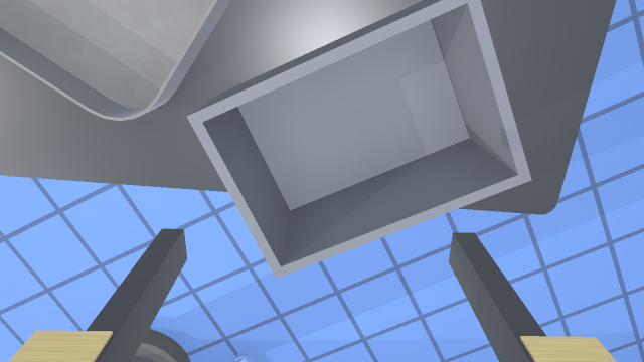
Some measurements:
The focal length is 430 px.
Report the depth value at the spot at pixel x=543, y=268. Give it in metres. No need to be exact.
0.36
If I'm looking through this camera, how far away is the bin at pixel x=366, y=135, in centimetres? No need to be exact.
32
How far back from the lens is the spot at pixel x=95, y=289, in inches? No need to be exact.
15
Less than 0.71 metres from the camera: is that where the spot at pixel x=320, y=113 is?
Yes.
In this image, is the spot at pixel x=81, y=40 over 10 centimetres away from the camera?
Yes.
